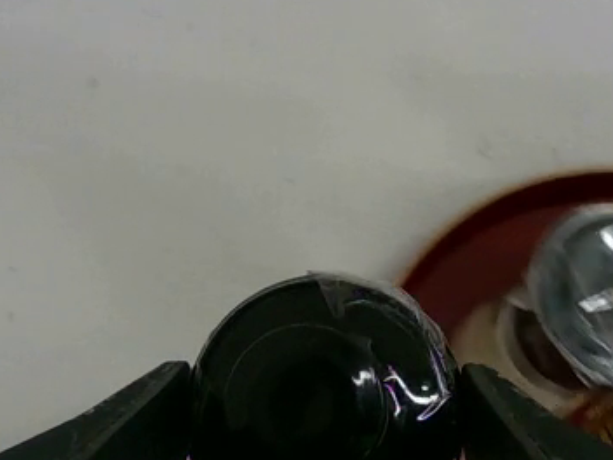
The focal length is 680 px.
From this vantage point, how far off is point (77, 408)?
The estimated depth of point (77, 408) from the camera is 31.7 cm.
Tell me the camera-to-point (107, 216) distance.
Seen from the camera, point (107, 216) lies at a depth of 35.7 cm.
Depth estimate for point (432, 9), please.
The estimated depth of point (432, 9) from the camera is 42.2 cm.
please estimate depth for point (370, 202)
Measured from the camera, point (370, 202) is 36.8 cm away.
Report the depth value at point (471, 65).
The depth of point (471, 65) is 40.7 cm.
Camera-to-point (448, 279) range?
From the viewpoint of this photo, point (448, 279) is 35.0 cm away.
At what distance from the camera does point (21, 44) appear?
From the viewpoint of this photo, point (21, 44) is 39.6 cm away.
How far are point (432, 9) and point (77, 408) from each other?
Point (432, 9) and point (77, 408) are 30.3 cm apart.
